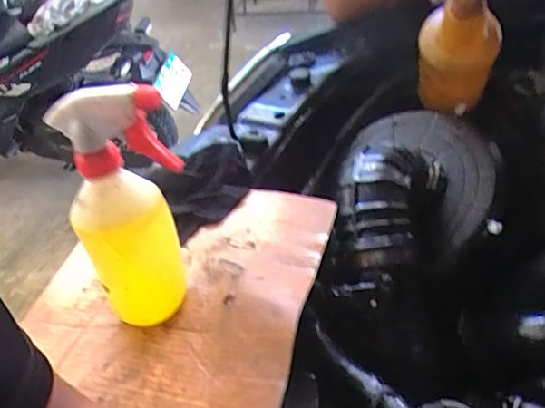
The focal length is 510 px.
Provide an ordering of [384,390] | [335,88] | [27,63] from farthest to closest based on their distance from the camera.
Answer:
[27,63] > [335,88] > [384,390]

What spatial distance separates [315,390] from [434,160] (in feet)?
1.096

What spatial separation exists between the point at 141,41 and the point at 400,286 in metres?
1.734

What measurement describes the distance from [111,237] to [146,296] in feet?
0.198

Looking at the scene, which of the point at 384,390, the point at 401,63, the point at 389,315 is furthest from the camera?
the point at 401,63

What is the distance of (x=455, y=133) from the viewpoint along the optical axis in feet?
2.202

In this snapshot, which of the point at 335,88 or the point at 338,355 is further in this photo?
the point at 335,88

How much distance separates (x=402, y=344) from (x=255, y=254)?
0.164 metres

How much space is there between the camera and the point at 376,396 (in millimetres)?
398

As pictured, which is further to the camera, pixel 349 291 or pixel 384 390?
pixel 349 291

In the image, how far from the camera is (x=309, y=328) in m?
0.494

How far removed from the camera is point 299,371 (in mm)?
460

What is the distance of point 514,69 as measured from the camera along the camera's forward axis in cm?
74.7

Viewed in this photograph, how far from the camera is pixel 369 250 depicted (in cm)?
51.5

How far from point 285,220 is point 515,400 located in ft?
0.893

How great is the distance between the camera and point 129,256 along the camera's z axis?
1.265 feet

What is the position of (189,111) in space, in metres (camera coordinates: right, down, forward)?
(-0.331, -0.368, 2.013)

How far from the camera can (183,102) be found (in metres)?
2.013

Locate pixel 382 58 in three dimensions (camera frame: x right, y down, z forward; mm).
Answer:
(154, -205, 718)

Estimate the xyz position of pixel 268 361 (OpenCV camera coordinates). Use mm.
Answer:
(-3, 123, 399)

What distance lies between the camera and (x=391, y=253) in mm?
512

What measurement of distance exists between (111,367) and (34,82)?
5.913 ft
